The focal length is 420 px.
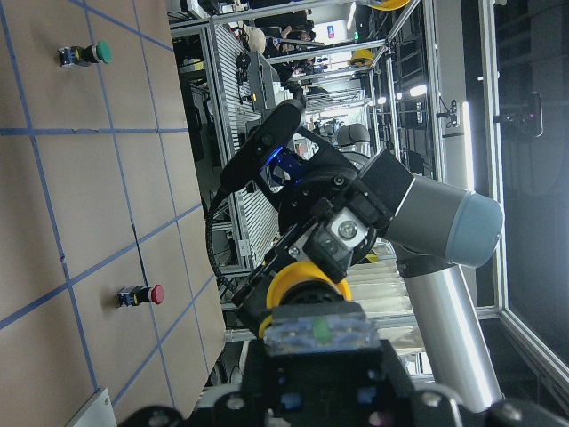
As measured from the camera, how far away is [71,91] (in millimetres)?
704

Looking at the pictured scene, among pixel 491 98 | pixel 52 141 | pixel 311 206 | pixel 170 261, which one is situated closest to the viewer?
pixel 311 206

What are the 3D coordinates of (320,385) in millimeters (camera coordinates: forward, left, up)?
(117, -8, -49)

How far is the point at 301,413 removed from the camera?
11.5cm

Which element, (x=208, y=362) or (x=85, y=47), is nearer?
(x=85, y=47)

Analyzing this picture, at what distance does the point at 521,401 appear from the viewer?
101 mm

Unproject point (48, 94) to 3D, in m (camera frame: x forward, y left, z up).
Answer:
(0.644, 0.377, 0.183)

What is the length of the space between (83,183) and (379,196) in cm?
59.7

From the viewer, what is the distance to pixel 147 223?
89.9 centimetres

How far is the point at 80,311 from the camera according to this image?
64.5 centimetres

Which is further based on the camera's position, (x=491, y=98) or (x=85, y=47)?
(x=491, y=98)

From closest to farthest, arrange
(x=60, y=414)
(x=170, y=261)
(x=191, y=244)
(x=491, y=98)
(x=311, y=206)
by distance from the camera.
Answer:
(x=311, y=206) < (x=60, y=414) < (x=170, y=261) < (x=191, y=244) < (x=491, y=98)

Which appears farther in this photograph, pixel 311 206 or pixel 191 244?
pixel 191 244

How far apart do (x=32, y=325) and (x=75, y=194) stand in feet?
0.722

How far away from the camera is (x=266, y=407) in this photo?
0.110m

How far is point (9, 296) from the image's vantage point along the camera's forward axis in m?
0.514

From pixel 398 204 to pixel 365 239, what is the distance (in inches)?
1.31

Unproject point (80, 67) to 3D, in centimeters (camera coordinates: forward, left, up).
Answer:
(73.7, 37.5, 25.9)

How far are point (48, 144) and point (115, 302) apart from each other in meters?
0.294

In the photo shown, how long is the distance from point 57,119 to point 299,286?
0.631m

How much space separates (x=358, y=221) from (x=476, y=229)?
0.467ft

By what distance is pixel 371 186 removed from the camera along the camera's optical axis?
26.8 centimetres

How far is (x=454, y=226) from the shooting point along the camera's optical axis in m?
0.346
